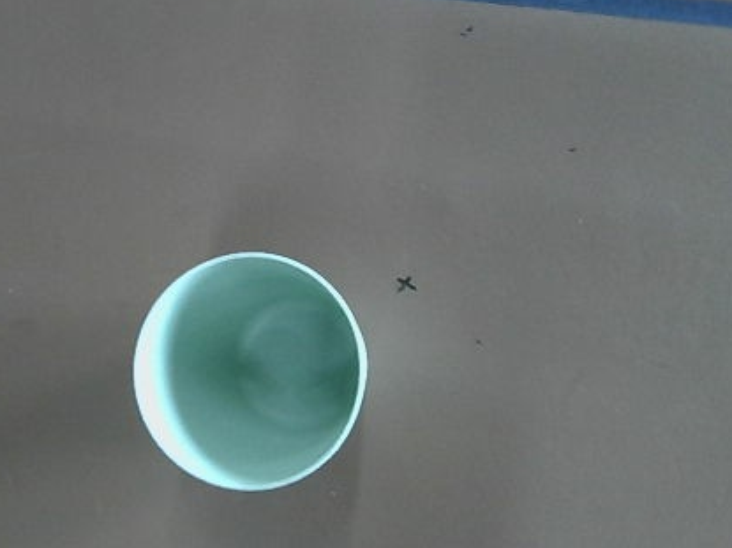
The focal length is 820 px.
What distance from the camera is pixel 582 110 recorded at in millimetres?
332

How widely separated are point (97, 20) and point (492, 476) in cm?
26.1

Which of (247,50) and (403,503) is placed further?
(247,50)

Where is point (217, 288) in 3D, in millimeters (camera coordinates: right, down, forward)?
(-53, 5, 287)

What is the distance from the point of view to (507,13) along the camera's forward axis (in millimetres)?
338

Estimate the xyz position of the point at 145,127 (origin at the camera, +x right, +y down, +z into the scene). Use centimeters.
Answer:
(-9.7, -6.4, 35.6)

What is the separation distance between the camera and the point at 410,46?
34.3cm

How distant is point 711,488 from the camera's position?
31.6 centimetres

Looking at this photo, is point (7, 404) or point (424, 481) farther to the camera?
point (7, 404)

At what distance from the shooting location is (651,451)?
320mm

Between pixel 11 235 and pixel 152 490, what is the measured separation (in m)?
0.13

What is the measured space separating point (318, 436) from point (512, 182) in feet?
0.42

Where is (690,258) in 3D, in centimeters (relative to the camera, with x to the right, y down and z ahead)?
(12.5, -0.6, 32.3)

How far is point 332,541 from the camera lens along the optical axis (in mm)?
333

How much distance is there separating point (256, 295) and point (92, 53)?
140 millimetres

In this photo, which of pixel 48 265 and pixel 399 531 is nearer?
pixel 399 531

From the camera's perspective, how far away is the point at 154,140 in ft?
1.17

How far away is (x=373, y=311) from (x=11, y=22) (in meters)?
0.21

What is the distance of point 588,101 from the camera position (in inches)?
13.06

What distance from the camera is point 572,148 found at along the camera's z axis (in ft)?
1.09
